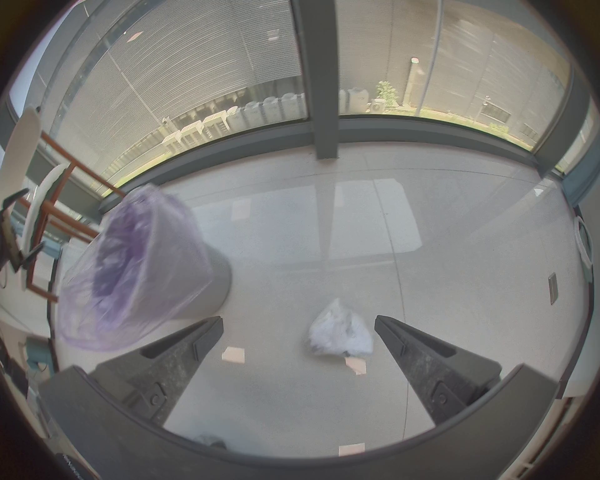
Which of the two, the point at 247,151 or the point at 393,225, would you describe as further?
the point at 247,151

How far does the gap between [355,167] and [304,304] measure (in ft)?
1.29

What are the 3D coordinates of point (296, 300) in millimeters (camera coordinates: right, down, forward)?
(-7, 126, 334)

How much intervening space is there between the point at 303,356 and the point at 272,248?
0.817 feet

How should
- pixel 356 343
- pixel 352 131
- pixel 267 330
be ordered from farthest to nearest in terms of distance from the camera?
pixel 352 131 > pixel 267 330 > pixel 356 343

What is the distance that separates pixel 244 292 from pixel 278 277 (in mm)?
89

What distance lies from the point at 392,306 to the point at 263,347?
0.28 metres

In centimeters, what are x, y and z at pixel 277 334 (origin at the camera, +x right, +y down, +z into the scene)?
(-4.6, 19.7, 31.3)

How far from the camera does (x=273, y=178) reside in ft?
1.50

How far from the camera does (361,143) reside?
0.46m

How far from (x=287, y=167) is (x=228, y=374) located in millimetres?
572

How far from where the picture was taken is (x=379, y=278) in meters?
0.32

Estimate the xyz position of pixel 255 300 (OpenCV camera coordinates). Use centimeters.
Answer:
(-10.0, 13.3, 34.6)

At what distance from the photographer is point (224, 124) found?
1.536 ft

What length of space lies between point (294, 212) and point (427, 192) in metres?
0.37

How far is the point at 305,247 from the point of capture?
37.3cm

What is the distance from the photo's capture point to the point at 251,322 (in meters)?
0.33

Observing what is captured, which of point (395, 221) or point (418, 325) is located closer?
point (418, 325)

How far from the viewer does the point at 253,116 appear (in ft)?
1.49

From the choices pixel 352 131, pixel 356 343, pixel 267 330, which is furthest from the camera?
pixel 352 131

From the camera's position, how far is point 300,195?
42.5 centimetres

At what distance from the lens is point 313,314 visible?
1.044 feet

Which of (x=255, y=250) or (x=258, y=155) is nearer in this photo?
(x=255, y=250)
